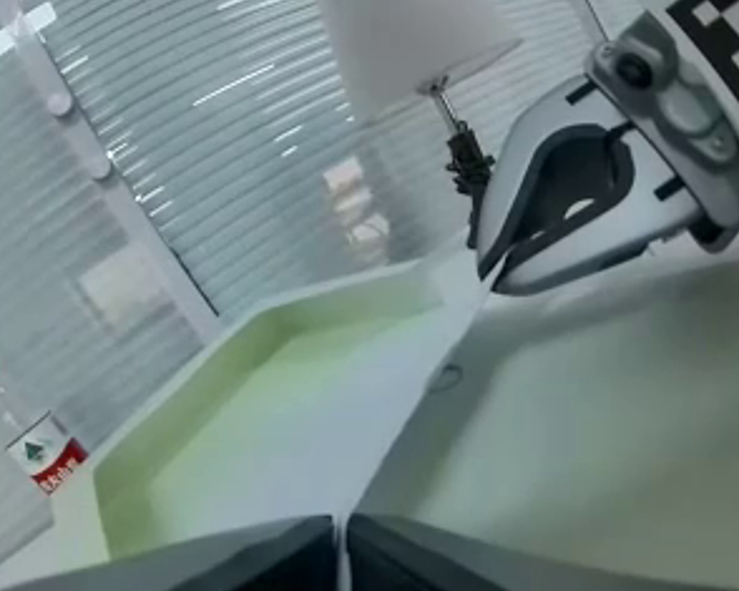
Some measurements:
the spot at [599, 348] z-depth: 0.20 metres
farther object (the spot at [89, 474] | the spot at [380, 584]): the spot at [89, 474]
direct distance the spot at [300, 577]–the spot at [561, 355]: 0.19 metres
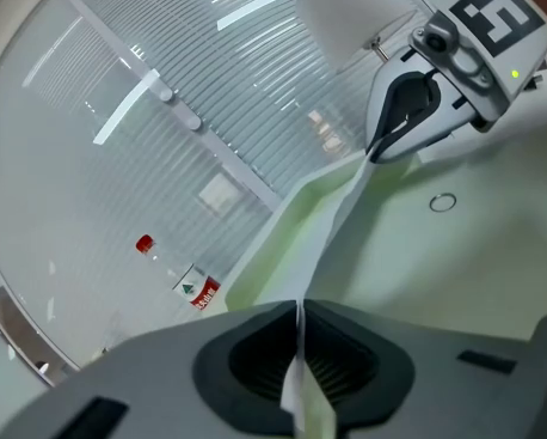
the spot at [398, 371] z-depth: 0.04 metres
direct distance the spot at [286, 199]–the spot at [398, 371]: 0.32 metres
